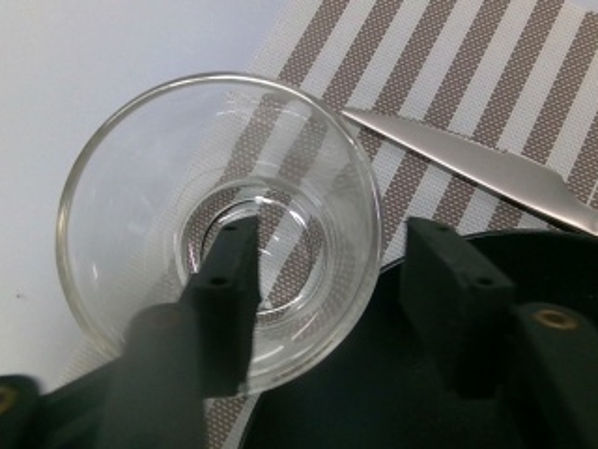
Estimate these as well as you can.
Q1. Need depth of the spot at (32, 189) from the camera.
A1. ~18.0cm

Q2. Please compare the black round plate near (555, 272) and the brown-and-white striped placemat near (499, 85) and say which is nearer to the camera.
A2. the black round plate

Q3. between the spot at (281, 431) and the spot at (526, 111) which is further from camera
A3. the spot at (526, 111)

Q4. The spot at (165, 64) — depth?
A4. ~19.0cm

